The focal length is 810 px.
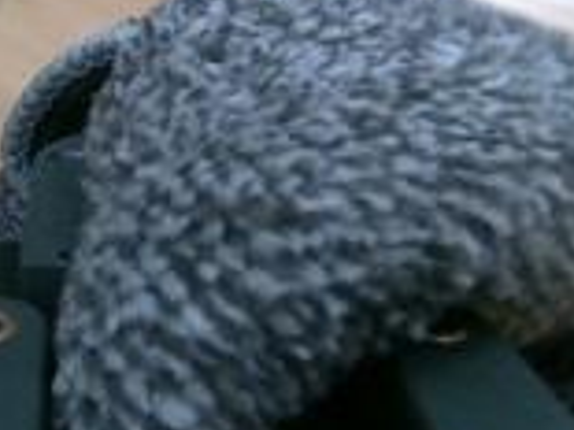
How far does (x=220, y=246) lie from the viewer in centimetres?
7.0

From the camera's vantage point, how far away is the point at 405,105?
0.253 feet

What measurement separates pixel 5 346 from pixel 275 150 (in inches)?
1.17

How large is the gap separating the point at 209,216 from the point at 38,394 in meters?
0.02

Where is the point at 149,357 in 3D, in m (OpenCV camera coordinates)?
(-0.012, 0.012, 0.069)

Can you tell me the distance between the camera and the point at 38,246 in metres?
0.08

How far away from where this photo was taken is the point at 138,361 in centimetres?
6.9

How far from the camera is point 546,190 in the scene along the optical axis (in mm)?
76

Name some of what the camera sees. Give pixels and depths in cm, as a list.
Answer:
- fuzzy grey cloth [401,198]: 7.2 cm

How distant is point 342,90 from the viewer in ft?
0.25

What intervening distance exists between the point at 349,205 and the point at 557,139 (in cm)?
2.0

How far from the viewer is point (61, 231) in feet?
0.28

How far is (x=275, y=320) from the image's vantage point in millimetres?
69

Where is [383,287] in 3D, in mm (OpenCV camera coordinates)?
(7, 6, 71)
